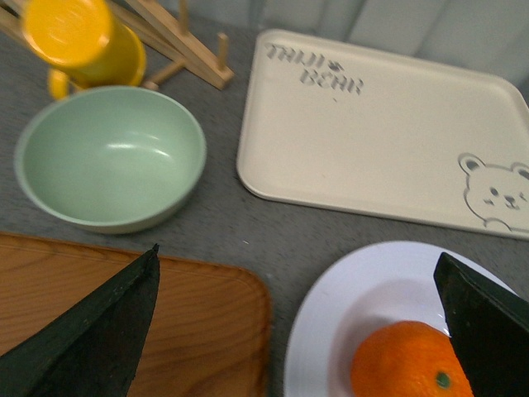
### Robot, how far up or down in your own frame do you need to shift to line up with the wooden board at pixel (207, 345) (millimeters)?
down: 139

### What's the distance between the gripper's fingertips and the plate at pixel (378, 285) (millimeters)? Number only.
193

### how much to nudge the hand left or right for the orange at pixel (407, 359)
Answer in millimeters.
right: 76

